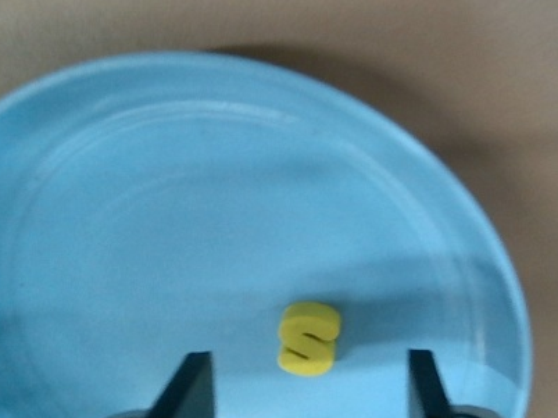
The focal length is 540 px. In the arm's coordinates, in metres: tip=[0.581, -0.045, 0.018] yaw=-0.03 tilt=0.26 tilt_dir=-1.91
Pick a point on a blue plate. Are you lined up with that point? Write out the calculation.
Blue plate: pixel (132, 215)
Where the gripper would land: (316, 347)
Offset right in the picture ≈ -0.058 m
Offset up in the picture ≈ 0.044 m
Picture right, in the arm's axes = (cos(yaw), sin(yaw)) = (cos(-0.03), sin(-0.03)) = (1.000, -0.030)
Picture up, in the arm's axes = (-sin(yaw), cos(yaw)) = (0.030, 1.000)
Move = offset right · picture right + offset up · picture up = -0.058 · (1.000, -0.030) + 0.044 · (0.030, 1.000) = (-0.057, 0.046) m
New position = tip + move = (0.581, -0.045) + (-0.057, 0.046) = (0.524, 0.001) m
Length of the move = √((-0.057)² + 0.046²) = 0.073 m
Lined up (within 0.02 m)? 0.073 ≥ 0.02, so no
